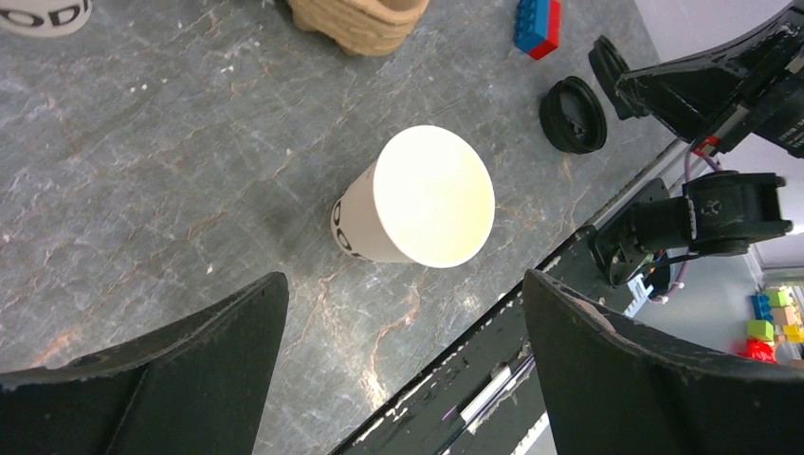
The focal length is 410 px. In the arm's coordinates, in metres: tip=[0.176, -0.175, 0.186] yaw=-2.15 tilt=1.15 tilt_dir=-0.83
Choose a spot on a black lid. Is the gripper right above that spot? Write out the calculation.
Black lid: at (571, 111)
Going straight down, the gripper lands at: (286, 297)
Offset right in the picture ≈ 0.313 m
Offset up in the picture ≈ 0.220 m
Picture right, in the arm's axes = (cos(yaw), sin(yaw)) = (cos(-2.15), sin(-2.15)) = (-0.547, -0.837)
Picture up, in the arm's axes = (-sin(yaw), cos(yaw)) = (0.837, -0.547)
Move = offset right × picture right + offset up × picture up = 0.313 × (-0.547, -0.837) + 0.220 × (0.837, -0.547) = (0.013, -0.382) m
Target = tip + move = (0.176, -0.175) + (0.013, -0.382) = (0.189, -0.557) m
Length of the move = √(0.013² + (-0.382)²) = 0.382 m
Lined up (within 0.02 m)? 0.382 ≥ 0.02, so no
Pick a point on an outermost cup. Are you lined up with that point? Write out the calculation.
Outermost cup: at (414, 209)
Going straight down, the gripper lands at: (286, 297)
Offset right in the picture ≈ 0.049 m
Offset up in the picture ≈ 0.050 m
Picture right, in the arm's axes = (cos(yaw), sin(yaw)) = (cos(-2.15), sin(-2.15)) = (-0.547, -0.837)
Picture up, in the arm's axes = (-sin(yaw), cos(yaw)) = (0.837, -0.547)
Move = offset right × picture right + offset up × picture up = 0.049 × (-0.547, -0.837) + 0.050 × (0.837, -0.547) = (0.015, -0.068) m
Target = tip + move = (0.176, -0.175) + (0.015, -0.068) = (0.191, -0.243) m
Length of the move = √(0.015² + (-0.068)²) = 0.070 m
Lined up (within 0.02 m)? 0.070 ≥ 0.02, so no
